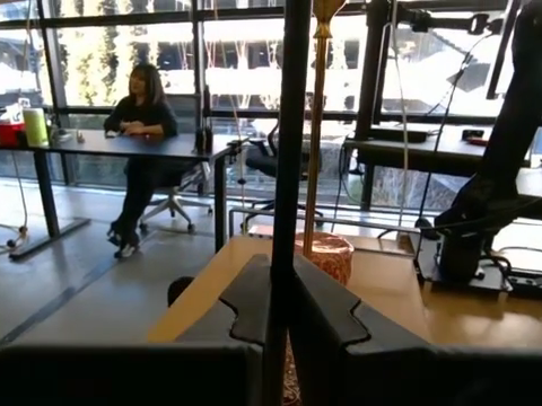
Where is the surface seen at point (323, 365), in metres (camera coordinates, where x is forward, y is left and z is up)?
(0.067, -0.009, -0.030)

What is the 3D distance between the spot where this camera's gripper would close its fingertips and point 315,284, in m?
0.03

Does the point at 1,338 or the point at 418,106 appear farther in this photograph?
the point at 418,106

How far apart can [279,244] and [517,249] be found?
2.609ft

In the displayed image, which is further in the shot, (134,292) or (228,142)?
(228,142)

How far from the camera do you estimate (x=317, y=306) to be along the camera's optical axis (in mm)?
72

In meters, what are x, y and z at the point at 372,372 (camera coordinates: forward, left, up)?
(0.048, -0.013, -0.022)

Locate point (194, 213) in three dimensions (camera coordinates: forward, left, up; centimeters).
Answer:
(318.9, 67.8, -9.5)

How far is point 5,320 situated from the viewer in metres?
1.74

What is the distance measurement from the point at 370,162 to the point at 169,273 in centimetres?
159.6

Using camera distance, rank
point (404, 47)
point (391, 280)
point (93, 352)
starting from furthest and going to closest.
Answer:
point (404, 47)
point (391, 280)
point (93, 352)

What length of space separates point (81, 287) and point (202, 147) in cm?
109.5

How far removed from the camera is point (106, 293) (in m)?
2.02

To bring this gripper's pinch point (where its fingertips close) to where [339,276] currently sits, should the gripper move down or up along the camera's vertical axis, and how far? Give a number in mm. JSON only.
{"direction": "down", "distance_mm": 41}

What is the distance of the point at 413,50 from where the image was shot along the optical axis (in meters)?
2.82

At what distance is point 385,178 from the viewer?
3098 millimetres

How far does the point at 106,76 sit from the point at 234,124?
54.33 inches

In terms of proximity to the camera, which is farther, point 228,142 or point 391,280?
point 228,142

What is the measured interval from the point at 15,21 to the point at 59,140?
7.113 feet

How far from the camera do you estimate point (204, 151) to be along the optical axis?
2.06 m

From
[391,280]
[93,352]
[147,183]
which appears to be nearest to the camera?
[93,352]

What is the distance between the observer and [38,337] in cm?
164.0

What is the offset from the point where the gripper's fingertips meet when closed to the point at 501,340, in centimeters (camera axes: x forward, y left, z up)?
(39.6, -30.5, -16.3)

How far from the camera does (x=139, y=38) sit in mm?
3313

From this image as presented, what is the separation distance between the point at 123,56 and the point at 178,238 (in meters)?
1.93

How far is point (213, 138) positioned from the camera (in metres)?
2.22

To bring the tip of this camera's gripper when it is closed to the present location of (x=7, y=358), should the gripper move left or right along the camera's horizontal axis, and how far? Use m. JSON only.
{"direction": "left", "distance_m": 0.026}
